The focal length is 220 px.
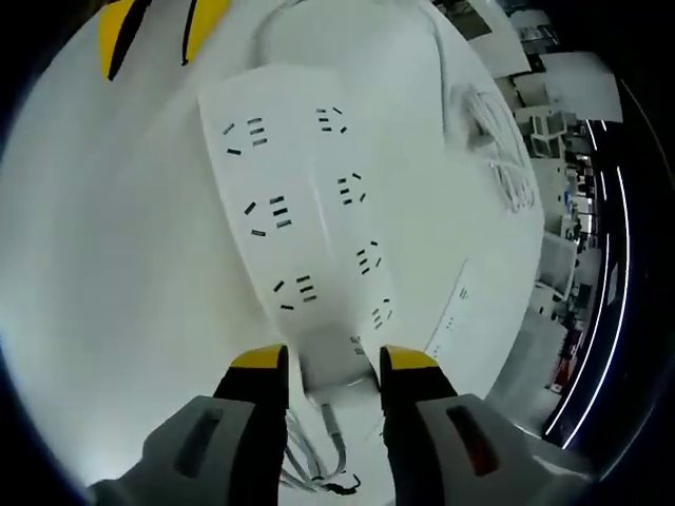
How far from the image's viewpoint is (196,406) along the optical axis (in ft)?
0.16

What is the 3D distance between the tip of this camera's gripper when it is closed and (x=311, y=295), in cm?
3.9

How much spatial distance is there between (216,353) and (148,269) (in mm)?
75

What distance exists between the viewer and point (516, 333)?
52.9 centimetres

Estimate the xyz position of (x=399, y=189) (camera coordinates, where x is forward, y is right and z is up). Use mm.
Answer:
(184, 55, 55)

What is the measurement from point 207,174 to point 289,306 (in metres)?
0.10

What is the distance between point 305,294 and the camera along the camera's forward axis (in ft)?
0.43

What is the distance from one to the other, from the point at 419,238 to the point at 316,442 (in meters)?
0.25

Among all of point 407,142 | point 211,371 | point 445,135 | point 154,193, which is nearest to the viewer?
point 154,193

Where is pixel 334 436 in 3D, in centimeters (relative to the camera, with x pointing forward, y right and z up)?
(7.3, -0.1, -8.1)

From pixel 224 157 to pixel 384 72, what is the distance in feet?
0.56

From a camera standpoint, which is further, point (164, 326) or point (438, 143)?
point (438, 143)

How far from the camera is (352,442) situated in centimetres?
21.4

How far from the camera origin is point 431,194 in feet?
0.68

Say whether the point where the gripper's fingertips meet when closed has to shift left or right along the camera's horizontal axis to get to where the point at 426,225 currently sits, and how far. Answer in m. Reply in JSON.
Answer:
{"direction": "right", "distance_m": 0.078}

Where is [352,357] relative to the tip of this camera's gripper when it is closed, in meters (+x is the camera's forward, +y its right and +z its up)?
(-0.023, -0.003, 0.001)

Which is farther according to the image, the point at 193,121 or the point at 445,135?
the point at 445,135

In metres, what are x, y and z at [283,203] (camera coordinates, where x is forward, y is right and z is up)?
(0.120, -0.029, 0.027)

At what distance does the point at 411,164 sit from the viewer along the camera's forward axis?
7.39 inches

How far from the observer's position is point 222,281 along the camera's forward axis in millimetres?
128

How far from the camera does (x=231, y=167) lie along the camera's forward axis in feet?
0.36

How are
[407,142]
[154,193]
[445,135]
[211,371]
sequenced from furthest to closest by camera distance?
1. [445,135]
2. [407,142]
3. [211,371]
4. [154,193]

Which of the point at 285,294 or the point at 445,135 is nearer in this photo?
the point at 285,294

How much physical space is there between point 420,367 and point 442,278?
0.565ft

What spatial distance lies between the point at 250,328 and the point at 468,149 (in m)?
0.31

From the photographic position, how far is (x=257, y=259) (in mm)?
123

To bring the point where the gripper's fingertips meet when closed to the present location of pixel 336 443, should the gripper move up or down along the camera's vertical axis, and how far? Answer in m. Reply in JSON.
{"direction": "down", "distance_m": 0.029}
